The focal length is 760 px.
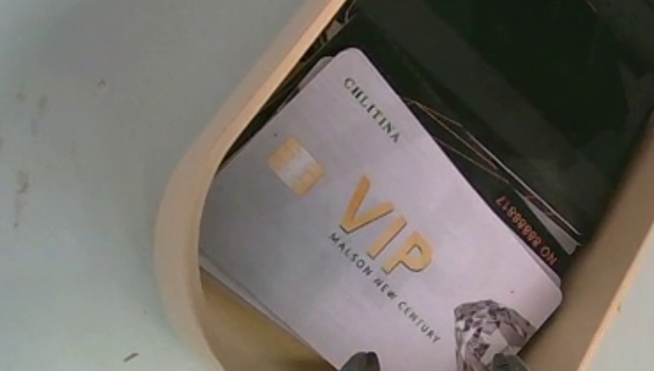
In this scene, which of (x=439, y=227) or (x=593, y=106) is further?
(x=593, y=106)

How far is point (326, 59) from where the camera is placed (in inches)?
6.85

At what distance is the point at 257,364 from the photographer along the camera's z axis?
165 millimetres

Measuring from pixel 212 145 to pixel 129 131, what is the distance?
39 mm

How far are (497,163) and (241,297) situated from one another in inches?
2.79

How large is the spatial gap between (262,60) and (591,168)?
9.1 cm

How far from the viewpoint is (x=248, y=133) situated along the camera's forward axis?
0.17 metres

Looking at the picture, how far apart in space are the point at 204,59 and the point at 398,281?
2.79 inches

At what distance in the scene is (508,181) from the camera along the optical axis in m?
0.19

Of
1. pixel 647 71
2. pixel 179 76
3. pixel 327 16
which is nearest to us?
pixel 327 16

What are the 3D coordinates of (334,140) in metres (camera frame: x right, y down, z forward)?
(0.002, -0.010, 0.174)

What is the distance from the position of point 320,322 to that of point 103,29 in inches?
3.24

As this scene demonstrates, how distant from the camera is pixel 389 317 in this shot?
7.08 inches

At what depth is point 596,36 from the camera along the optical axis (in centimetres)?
20.5

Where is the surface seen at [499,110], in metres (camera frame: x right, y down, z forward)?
(0.044, -0.019, 0.190)

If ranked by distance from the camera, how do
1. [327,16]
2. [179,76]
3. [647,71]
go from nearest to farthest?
[327,16]
[179,76]
[647,71]

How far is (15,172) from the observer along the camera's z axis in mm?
175

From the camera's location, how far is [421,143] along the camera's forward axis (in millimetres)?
180

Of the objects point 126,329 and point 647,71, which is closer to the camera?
point 126,329

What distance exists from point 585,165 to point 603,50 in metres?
0.03

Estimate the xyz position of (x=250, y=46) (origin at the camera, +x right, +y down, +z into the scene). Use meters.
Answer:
(-0.018, -0.034, 0.198)

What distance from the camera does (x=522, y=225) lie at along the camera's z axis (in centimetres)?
19.1
